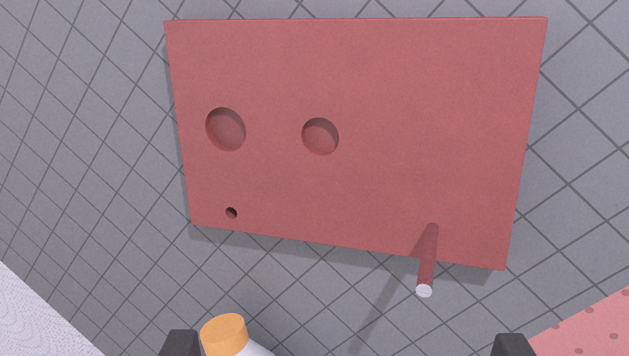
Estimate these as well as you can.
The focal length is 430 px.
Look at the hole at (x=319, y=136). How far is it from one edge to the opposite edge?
around 2.1cm

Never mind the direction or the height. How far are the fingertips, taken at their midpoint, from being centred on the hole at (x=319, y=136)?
around 5.6cm

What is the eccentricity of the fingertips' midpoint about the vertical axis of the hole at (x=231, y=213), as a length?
around 10.1cm

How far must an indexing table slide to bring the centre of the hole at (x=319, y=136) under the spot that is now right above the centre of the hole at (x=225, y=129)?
around 5.6cm

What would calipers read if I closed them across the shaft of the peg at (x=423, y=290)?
around 0.7cm

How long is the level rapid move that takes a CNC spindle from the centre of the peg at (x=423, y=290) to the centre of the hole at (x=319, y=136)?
around 7.7cm

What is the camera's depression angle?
around 62 degrees

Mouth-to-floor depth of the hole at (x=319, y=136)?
around 0.6cm

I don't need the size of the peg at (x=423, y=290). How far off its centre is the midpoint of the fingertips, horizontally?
around 2.2cm

